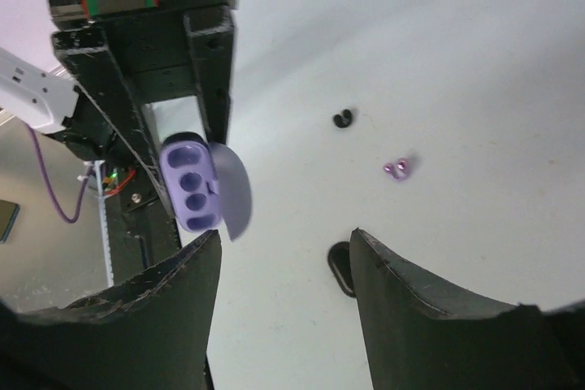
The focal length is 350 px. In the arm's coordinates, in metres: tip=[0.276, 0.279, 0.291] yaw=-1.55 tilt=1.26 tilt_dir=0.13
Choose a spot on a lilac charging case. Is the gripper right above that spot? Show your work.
Lilac charging case: at (188, 172)
Spot straight below the gripper: (364, 293)
Gap right in the image ≈ -0.061 m
Gap up in the image ≈ 0.043 m
Image right, in the arm's axes = (cos(yaw), sin(yaw)) = (cos(-1.55), sin(-1.55)) = (0.021, -1.000)
Image up, in the arm's axes = (-sin(yaw), cos(yaw)) = (1.000, 0.021)
Move = gap right × image right + gap up × image up = -0.061 × (0.021, -1.000) + 0.043 × (1.000, 0.021) = (0.042, 0.062) m
Target = tip + move = (0.276, 0.279) + (0.042, 0.062) = (0.318, 0.341) m
Length of the move = √(0.042² + 0.062²) = 0.075 m
Lined up (within 0.02 m)? 0.075 ≥ 0.02, so no
